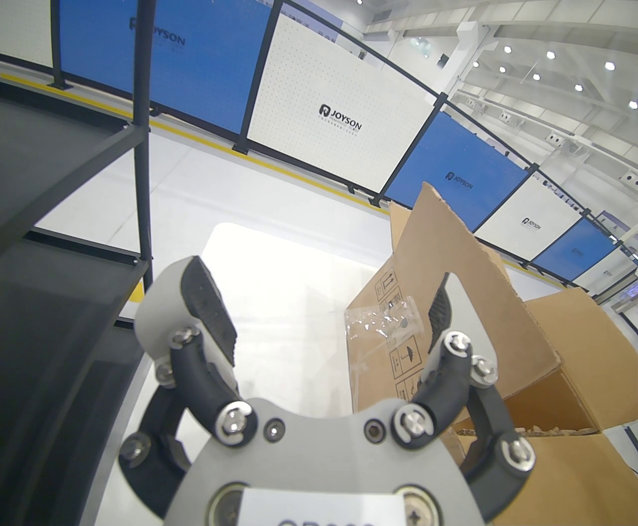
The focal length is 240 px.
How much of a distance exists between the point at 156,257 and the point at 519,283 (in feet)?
12.78

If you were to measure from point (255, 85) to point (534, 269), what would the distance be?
15.698 ft

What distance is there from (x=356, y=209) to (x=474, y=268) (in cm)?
228.1

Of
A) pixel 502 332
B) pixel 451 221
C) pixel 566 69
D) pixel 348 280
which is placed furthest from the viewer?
pixel 566 69

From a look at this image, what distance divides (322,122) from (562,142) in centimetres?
476.0

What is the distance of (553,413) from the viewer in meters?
0.34

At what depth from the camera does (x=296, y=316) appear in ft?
1.33

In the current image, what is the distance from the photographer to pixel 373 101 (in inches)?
78.88

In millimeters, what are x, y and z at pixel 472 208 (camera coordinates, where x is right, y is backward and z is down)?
(1828, -2911, -680)

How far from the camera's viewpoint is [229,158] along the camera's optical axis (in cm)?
200.7

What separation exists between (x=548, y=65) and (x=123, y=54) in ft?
20.20

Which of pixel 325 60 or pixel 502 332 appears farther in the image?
pixel 325 60

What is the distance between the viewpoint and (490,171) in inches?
100.82

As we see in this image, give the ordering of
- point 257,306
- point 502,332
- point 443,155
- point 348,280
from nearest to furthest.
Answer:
1. point 502,332
2. point 257,306
3. point 348,280
4. point 443,155

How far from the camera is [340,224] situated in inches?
81.66

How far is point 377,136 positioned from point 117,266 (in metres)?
2.27

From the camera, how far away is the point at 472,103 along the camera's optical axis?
4.91 metres

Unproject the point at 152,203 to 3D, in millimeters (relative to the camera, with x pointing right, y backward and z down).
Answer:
(-968, -1293, -332)

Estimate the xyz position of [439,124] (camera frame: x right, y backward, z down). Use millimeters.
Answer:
(1070, -2175, -1303)

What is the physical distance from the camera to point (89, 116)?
368 mm

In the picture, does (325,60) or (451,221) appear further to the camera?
(325,60)

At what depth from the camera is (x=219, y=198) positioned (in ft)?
5.20

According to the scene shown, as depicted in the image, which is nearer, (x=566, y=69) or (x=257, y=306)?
(x=257, y=306)
